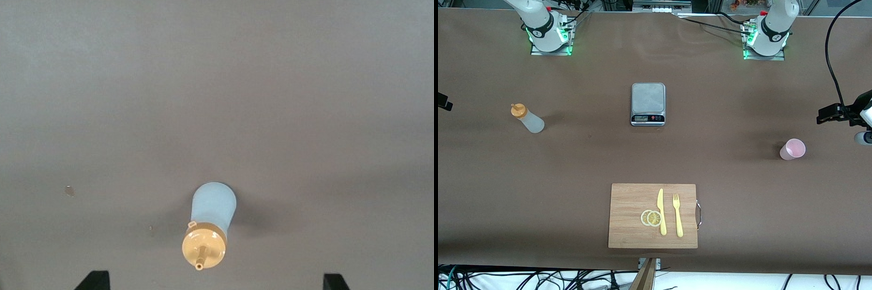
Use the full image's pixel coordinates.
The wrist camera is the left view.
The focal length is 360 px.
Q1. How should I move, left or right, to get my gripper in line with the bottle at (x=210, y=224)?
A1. left

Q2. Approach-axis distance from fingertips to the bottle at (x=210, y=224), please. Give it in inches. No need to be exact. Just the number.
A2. 11

